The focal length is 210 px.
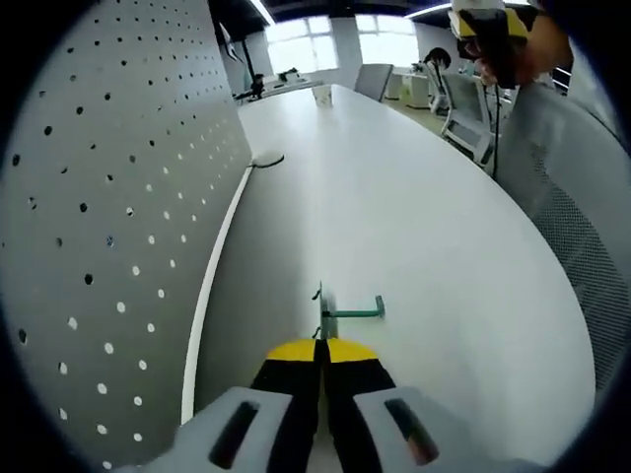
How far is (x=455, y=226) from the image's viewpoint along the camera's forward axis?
166 millimetres

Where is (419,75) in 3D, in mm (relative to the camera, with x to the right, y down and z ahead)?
(2137, -3494, 2971)

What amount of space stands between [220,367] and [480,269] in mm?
212

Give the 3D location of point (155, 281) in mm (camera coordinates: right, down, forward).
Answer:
(-108, 27, 105)

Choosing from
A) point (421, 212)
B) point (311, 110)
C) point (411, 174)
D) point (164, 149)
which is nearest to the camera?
point (164, 149)

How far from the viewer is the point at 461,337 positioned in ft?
0.33

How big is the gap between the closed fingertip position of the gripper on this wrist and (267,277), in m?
0.06

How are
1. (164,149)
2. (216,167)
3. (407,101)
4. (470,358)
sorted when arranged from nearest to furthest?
(470,358) < (164,149) < (216,167) < (407,101)

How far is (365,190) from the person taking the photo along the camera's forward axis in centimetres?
22.5

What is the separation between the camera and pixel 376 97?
0.65 metres

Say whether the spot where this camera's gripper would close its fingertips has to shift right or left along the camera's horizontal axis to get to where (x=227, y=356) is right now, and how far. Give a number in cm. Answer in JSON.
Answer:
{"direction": "left", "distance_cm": 6.3}

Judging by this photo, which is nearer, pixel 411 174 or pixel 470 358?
pixel 470 358

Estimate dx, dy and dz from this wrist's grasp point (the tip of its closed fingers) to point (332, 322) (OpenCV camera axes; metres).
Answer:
(0.012, 0.004, 0.007)

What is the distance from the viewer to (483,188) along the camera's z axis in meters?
0.20

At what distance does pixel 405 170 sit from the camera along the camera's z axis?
0.24 m

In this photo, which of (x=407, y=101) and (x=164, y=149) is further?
(x=407, y=101)

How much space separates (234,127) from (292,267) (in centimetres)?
24.2

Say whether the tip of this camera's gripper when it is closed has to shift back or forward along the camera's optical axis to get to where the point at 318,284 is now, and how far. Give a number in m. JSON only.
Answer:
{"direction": "forward", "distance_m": 0.030}

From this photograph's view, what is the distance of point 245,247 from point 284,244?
0.04 m

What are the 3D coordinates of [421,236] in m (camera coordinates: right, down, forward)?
(0.089, -0.003, 0.165)

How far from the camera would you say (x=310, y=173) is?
273 millimetres

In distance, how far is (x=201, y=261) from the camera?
16.6 cm

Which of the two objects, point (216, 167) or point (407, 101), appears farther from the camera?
point (407, 101)

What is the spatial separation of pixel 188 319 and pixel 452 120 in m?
1.72

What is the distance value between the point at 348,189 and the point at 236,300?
165mm

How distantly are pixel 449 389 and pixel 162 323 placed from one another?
185 millimetres

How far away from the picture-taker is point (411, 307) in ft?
0.41
